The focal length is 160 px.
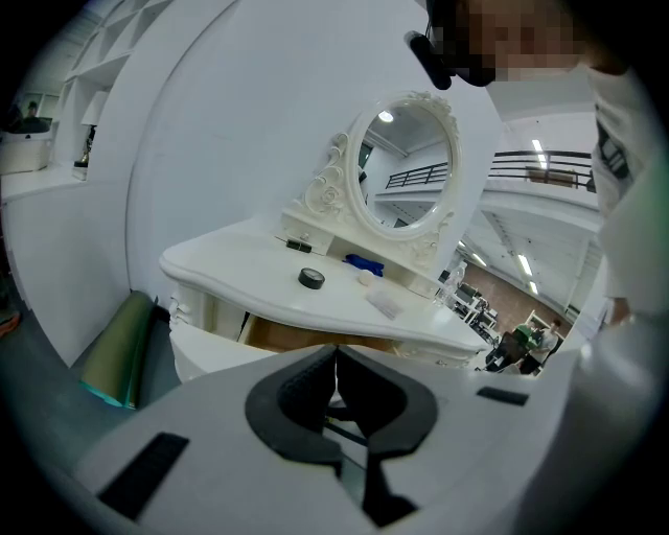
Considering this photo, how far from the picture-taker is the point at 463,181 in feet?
1.936

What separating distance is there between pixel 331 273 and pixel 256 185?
447 millimetres

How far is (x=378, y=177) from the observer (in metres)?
5.394

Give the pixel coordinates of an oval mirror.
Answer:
(402, 171)

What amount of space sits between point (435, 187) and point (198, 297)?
206.78 inches

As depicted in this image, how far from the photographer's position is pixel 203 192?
19.06 inches

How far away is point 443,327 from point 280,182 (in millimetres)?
743

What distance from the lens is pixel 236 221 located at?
0.552 meters

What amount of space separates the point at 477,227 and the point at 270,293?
16.347 ft

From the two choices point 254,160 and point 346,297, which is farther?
point 254,160

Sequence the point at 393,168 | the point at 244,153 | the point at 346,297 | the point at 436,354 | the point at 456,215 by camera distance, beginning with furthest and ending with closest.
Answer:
the point at 393,168
the point at 456,215
the point at 244,153
the point at 436,354
the point at 346,297

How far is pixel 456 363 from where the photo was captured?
1.291 ft

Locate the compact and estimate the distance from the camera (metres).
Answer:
(313, 277), 0.286 metres

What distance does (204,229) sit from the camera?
1.758 ft

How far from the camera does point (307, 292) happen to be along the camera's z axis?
10.53 inches

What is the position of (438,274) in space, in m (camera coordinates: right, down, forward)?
(0.578, 0.037, 0.782)

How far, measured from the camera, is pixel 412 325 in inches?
12.83

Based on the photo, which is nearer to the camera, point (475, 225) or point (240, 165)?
point (240, 165)

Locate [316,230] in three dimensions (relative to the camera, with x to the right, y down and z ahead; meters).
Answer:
(-0.055, -0.114, 0.470)
